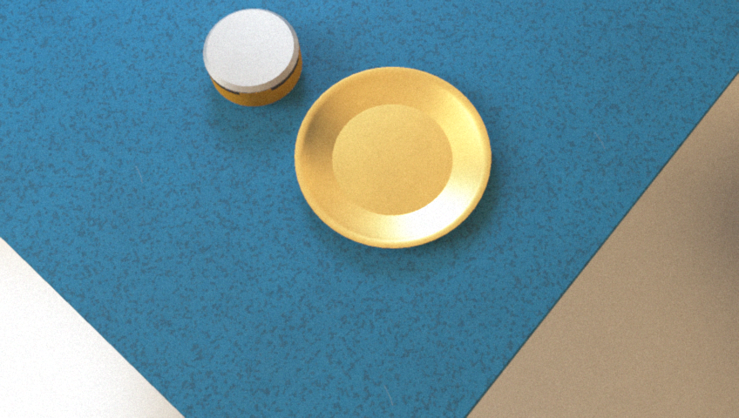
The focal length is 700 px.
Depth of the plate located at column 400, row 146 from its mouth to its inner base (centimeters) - 1.1 cm
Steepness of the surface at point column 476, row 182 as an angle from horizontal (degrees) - 25°
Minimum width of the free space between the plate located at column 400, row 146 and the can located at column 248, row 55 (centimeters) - 2.8 cm
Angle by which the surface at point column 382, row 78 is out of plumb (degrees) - 65°
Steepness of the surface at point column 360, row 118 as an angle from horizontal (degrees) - 1°
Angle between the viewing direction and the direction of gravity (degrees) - 19°
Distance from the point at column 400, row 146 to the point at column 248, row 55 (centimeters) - 15.5 cm
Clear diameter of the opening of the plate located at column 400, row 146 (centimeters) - 15.9 cm
